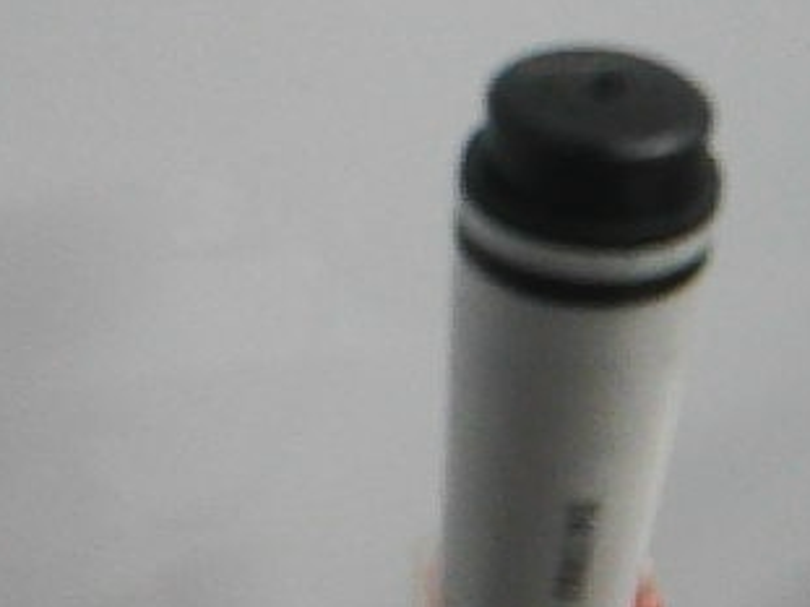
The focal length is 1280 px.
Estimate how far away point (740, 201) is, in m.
0.197
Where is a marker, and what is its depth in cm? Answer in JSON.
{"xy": [589, 201], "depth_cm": 6.6}
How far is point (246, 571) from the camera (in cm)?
16.2
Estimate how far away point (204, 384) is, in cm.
13.8
